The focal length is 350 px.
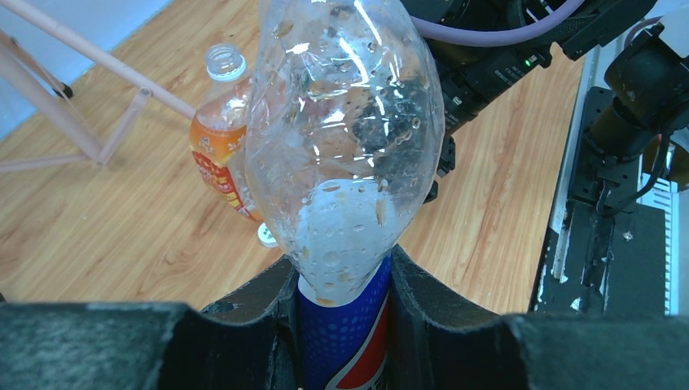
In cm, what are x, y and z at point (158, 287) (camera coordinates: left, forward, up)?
(20.0, 37.8, -9.9)

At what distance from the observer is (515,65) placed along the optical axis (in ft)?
0.824

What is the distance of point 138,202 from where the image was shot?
1.427 feet

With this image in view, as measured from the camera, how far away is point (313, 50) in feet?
0.243

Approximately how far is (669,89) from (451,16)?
0.266 metres

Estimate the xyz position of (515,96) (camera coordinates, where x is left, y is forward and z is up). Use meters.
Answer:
(-0.245, 0.501, 0.142)

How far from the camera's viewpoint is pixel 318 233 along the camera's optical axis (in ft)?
0.232

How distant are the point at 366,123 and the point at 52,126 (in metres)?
0.609

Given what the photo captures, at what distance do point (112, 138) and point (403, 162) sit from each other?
1.361ft

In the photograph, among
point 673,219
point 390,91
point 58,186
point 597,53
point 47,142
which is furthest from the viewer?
point 597,53

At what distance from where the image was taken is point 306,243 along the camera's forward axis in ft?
0.236

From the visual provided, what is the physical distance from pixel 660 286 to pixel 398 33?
43.5 centimetres

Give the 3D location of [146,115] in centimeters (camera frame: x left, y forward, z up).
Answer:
(28.6, 51.0, 11.5)

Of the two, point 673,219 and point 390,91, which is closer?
point 390,91

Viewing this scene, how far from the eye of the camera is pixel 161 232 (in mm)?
412

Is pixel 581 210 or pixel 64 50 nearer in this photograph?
pixel 581 210

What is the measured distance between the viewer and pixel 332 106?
7.1 cm

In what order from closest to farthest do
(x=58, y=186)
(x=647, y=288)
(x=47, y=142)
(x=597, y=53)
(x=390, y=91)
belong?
(x=390, y=91), (x=647, y=288), (x=58, y=186), (x=47, y=142), (x=597, y=53)

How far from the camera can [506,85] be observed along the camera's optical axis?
0.264 metres

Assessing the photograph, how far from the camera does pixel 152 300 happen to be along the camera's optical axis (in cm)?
37.1

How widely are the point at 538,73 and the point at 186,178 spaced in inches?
20.66

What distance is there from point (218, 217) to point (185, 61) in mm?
302

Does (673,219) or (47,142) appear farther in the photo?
(47,142)
